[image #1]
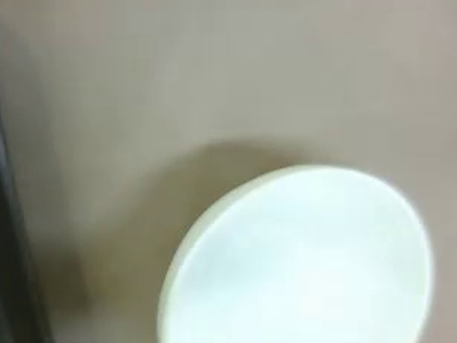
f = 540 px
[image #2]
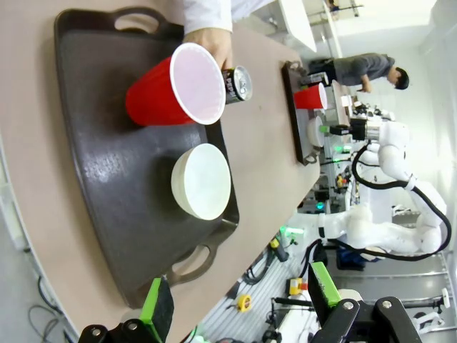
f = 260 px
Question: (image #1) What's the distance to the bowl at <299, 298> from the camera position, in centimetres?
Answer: 20.1

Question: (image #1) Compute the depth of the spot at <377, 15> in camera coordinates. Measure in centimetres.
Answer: 23.7

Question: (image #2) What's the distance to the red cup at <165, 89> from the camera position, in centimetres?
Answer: 25.0

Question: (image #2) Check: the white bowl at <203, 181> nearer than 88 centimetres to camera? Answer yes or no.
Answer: yes

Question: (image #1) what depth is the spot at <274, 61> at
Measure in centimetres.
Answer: 22.3

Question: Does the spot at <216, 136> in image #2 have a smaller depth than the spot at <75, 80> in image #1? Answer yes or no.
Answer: no

